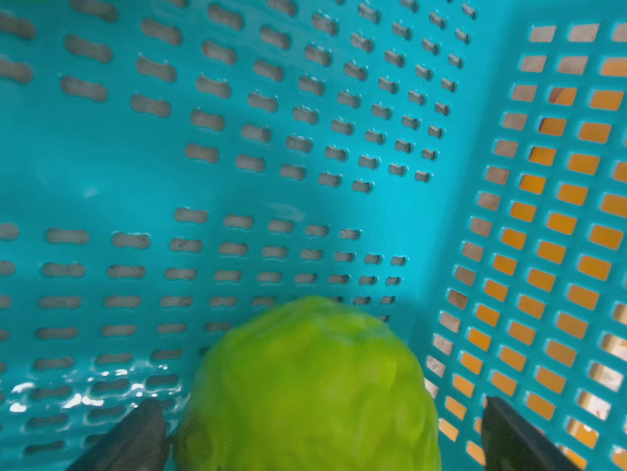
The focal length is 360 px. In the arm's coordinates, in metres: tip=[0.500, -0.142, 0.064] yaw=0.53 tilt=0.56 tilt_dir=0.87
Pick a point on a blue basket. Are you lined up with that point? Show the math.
Blue basket: pixel (480, 103)
Going straight down, the gripper lands at: (326, 408)
Gap right in the image ≈ 0.098 m
Gap up in the image ≈ 0.071 m
Image right, in the arm's axes = (cos(yaw), sin(yaw)) = (cos(0.53), sin(0.53)) = (0.863, 0.506)
Image up, in the arm's axes = (-sin(yaw), cos(yaw)) = (-0.506, 0.863)
Move = gap right · image right + gap up · image up = 0.098 · (0.863, 0.506) + 0.071 · (-0.506, 0.863) = (0.049, 0.111) m
Goal = tip + move = (0.500, -0.142) + (0.049, 0.111) = (0.549, -0.031) m
Distance to move = √(0.049² + 0.111²) = 0.121 m
Lined up (within 0.02 m)? 0.121 ≥ 0.02, so no
